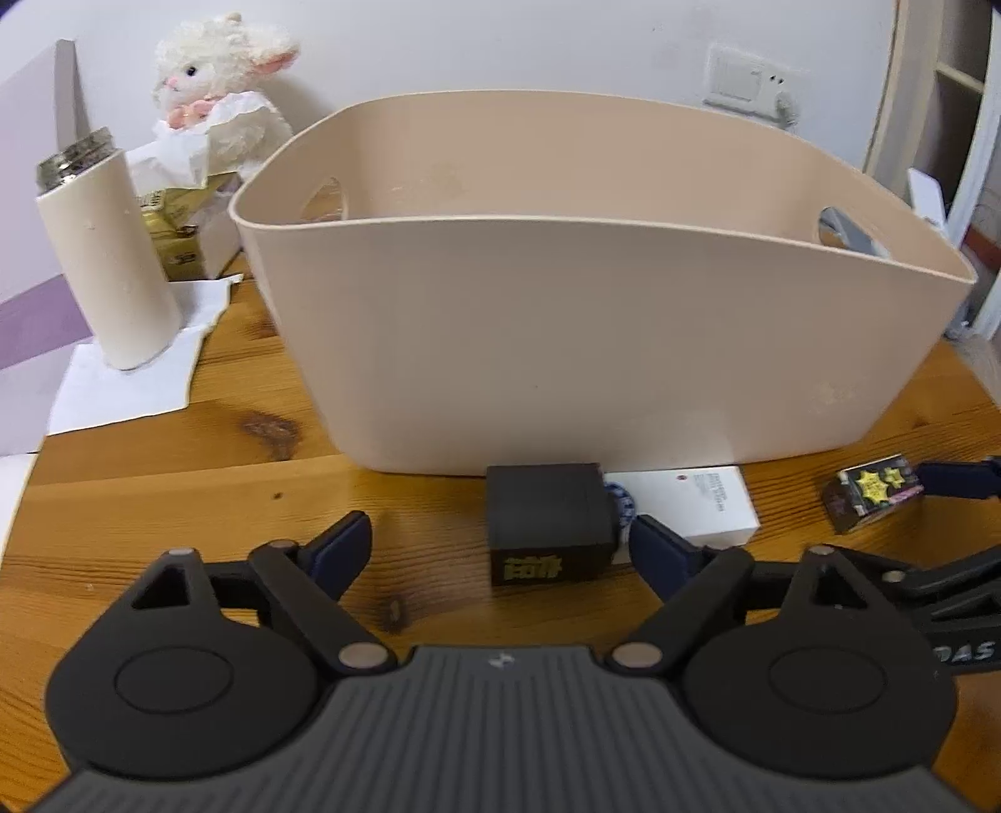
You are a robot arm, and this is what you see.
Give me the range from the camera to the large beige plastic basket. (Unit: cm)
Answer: roughly 12.0 centimeters
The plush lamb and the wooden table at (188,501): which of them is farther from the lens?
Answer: the plush lamb
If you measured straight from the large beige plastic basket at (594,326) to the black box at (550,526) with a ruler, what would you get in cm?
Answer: roughly 6.6 centimeters
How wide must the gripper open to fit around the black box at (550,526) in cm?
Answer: roughly 4.4 centimeters
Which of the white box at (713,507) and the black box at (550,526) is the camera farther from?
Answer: the white box
